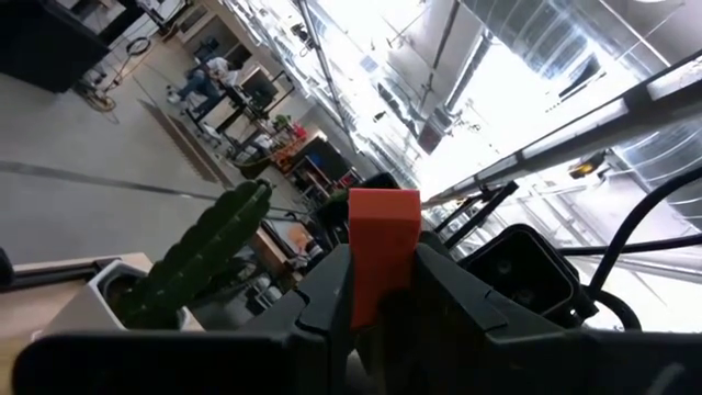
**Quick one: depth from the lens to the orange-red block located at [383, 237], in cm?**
~9.8 cm

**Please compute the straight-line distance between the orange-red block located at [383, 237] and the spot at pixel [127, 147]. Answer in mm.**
~3864 mm

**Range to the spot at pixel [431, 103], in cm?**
~453.7 cm

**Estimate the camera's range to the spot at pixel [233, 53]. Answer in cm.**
~563.8 cm

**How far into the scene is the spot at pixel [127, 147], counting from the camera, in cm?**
~329.2 cm

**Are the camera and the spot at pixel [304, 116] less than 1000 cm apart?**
yes

